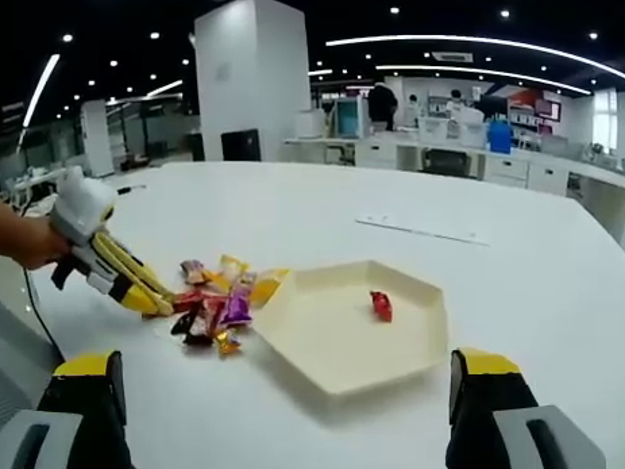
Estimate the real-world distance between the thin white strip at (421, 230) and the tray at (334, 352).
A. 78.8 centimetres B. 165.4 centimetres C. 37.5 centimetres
C

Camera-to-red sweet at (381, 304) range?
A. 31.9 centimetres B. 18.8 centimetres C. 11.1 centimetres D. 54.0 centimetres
A

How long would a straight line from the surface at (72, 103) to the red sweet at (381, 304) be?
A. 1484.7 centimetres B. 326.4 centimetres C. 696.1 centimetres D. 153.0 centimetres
C

